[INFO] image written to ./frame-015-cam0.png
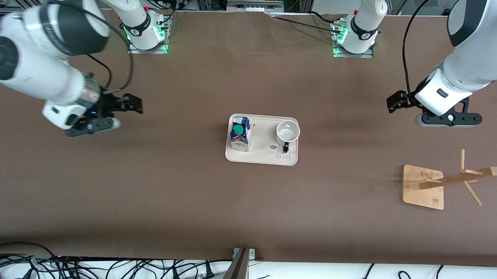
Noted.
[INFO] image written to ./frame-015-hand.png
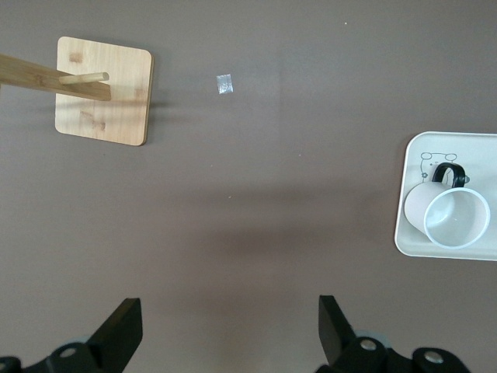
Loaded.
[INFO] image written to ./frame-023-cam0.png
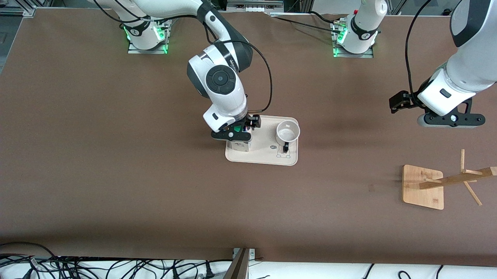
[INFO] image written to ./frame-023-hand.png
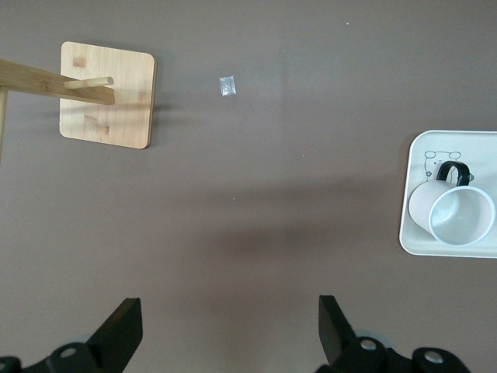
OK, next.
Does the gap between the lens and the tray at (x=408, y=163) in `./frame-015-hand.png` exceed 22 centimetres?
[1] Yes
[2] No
[1] Yes
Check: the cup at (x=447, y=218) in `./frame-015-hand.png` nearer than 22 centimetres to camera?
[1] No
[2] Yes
[1] No
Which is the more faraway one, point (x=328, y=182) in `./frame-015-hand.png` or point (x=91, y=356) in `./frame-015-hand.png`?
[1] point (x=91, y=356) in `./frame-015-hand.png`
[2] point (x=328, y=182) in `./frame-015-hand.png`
[2] point (x=328, y=182) in `./frame-015-hand.png`
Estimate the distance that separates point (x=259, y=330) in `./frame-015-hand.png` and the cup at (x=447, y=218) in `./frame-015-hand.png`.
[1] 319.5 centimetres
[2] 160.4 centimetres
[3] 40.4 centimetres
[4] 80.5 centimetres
[3] 40.4 centimetres
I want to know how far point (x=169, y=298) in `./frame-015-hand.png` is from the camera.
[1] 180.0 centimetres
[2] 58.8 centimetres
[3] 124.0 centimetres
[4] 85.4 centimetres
[2] 58.8 centimetres
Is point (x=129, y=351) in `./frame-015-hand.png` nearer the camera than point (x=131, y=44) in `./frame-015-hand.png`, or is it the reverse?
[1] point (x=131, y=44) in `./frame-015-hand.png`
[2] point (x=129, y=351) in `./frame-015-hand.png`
[2] point (x=129, y=351) in `./frame-015-hand.png`
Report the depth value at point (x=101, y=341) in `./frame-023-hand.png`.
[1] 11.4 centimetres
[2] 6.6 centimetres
[1] 11.4 centimetres
